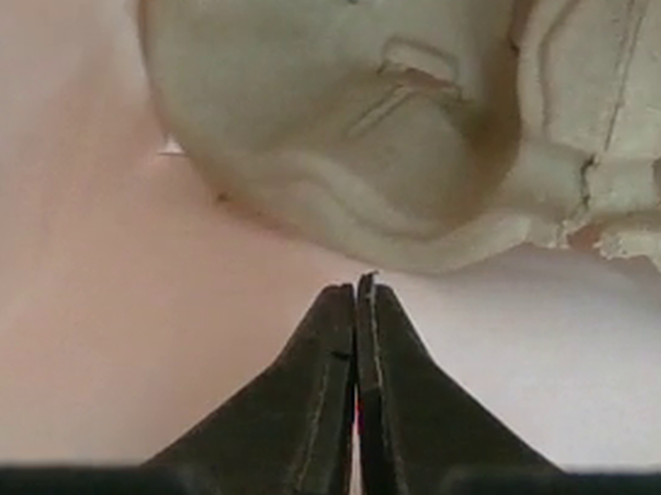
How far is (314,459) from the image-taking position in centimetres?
8.3

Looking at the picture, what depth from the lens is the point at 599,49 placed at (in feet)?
0.544

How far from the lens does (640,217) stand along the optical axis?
180mm

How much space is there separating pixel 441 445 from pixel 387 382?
0.018 meters

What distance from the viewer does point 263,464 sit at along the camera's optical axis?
8.1 cm

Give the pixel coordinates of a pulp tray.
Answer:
[390,76]

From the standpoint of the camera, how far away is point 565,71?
16.8cm

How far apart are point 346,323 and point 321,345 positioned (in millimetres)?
10

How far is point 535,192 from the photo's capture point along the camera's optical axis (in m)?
0.179

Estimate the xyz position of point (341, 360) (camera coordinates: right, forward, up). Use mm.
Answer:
(1, 110, -13)

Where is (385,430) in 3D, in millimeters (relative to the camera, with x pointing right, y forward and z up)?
(5, 89, -17)

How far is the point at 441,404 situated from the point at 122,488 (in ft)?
0.211

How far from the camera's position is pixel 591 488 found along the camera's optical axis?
3.4cm

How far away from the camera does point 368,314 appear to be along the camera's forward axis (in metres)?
0.129
